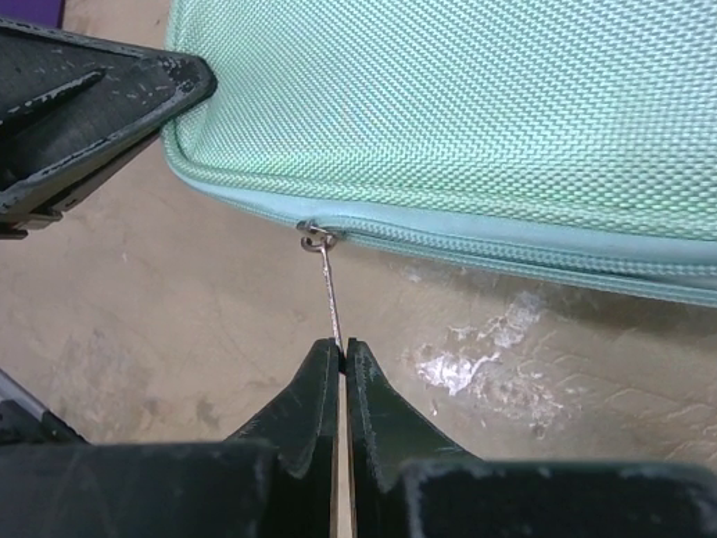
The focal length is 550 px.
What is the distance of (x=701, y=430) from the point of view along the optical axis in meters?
0.163

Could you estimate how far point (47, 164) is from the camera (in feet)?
0.590

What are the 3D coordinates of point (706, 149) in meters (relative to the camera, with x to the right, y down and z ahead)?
(0.060, -0.021, 0.094)

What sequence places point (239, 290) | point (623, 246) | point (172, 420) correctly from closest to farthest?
point (623, 246)
point (239, 290)
point (172, 420)

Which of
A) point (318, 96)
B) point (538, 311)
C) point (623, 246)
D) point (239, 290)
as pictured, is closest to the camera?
point (623, 246)

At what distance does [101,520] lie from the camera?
0.030 meters

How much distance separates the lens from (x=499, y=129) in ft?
0.369

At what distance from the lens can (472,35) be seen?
0.118 m

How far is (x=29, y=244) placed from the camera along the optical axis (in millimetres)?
476

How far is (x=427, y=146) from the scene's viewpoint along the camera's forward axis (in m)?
0.119

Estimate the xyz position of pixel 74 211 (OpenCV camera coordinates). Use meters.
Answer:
(-0.224, -0.045, 0.425)

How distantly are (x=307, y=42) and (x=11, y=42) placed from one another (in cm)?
10.7

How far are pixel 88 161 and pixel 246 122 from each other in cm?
6.3

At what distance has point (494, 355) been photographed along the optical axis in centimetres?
20.5

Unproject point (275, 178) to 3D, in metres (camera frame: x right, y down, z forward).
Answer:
(-0.022, -0.024, 0.144)

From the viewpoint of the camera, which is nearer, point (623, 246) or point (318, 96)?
point (623, 246)

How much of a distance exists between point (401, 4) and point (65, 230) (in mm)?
392

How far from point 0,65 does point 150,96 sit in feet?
0.154

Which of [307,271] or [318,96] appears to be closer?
[318,96]

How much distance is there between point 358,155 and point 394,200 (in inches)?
0.57

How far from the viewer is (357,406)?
0.095m

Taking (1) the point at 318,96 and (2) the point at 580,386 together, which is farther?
(2) the point at 580,386
